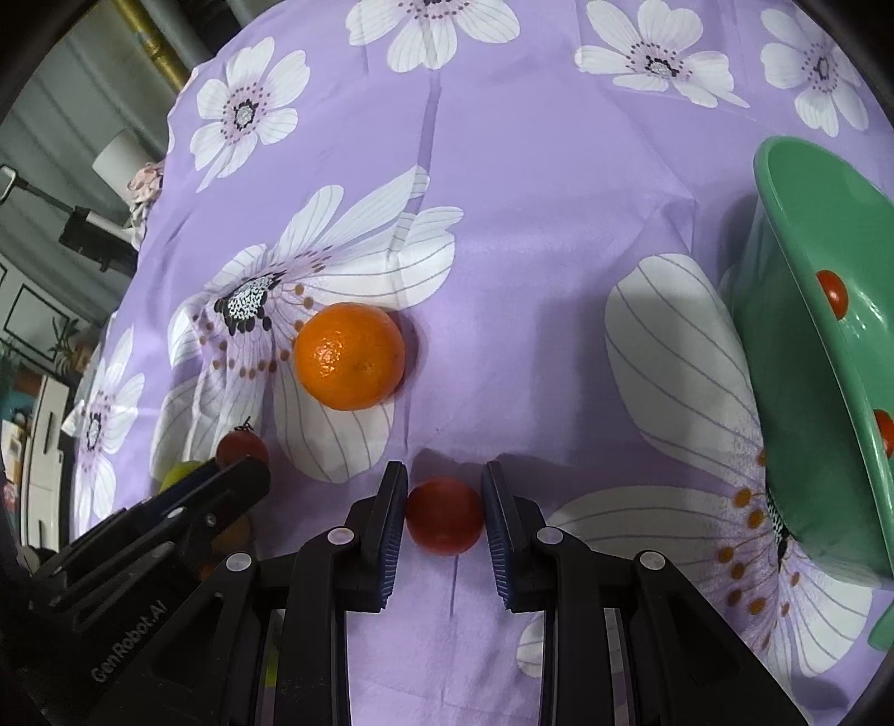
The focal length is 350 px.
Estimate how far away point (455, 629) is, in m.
0.105
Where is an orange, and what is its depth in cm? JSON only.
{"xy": [349, 349], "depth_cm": 12.2}
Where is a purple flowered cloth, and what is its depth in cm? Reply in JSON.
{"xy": [529, 180], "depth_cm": 17.0}
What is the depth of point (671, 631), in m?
0.043
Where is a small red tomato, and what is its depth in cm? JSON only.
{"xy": [445, 512], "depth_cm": 10.5}
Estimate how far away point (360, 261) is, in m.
0.149
